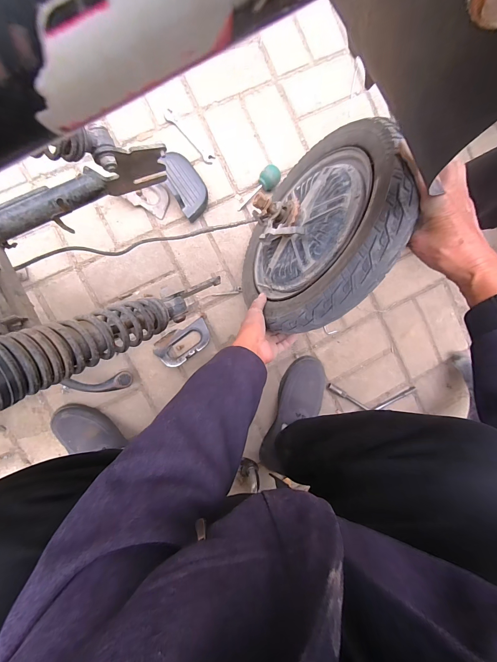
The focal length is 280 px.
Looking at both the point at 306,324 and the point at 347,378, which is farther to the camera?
the point at 347,378

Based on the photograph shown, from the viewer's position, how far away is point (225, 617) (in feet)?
0.432

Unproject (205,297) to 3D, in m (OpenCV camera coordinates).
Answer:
(-0.103, -0.079, 0.648)

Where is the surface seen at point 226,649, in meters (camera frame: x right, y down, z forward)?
(-0.010, 0.146, 0.121)

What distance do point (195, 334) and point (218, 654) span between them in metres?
0.551

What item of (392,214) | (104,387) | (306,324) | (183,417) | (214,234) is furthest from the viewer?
(214,234)

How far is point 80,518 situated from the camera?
20.8 cm

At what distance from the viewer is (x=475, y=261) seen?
1.076 feet

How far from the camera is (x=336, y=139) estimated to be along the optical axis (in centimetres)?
48.3

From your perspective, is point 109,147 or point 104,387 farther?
point 104,387

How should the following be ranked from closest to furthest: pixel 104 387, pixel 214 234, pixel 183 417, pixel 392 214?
1. pixel 183 417
2. pixel 392 214
3. pixel 104 387
4. pixel 214 234

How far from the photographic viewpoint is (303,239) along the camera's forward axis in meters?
0.454

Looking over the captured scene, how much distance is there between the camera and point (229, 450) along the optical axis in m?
0.315

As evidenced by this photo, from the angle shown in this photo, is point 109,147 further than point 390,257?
No

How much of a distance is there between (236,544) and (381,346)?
656 millimetres

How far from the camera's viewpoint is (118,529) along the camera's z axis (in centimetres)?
19.3

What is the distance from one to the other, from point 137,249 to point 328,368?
0.537m

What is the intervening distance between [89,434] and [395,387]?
0.742 metres

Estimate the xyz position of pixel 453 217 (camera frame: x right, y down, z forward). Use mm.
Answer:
(236, -130, 335)

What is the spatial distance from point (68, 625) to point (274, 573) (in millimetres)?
124

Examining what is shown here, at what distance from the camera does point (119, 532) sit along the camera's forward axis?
0.629ft

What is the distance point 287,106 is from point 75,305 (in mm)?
683

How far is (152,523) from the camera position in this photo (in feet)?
0.667
